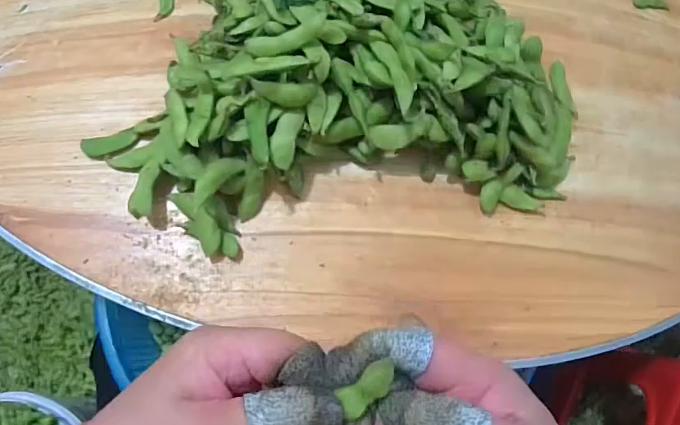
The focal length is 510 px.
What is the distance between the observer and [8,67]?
0.318 m

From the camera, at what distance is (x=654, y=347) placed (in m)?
1.134

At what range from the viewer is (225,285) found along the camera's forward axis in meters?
0.287

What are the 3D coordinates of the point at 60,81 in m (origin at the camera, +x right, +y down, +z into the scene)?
(-0.196, -0.102, 0.318)

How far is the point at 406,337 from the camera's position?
0.684 feet

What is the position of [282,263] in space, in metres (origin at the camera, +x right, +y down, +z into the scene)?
(-0.033, 0.030, 0.292)

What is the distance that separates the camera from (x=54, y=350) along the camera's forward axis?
94.0 centimetres

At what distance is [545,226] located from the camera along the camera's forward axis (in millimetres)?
311

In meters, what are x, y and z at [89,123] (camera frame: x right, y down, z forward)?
(-0.166, -0.065, 0.309)

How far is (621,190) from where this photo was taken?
331 millimetres

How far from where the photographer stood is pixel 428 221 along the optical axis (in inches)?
12.05

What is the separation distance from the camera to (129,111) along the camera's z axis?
31.1cm
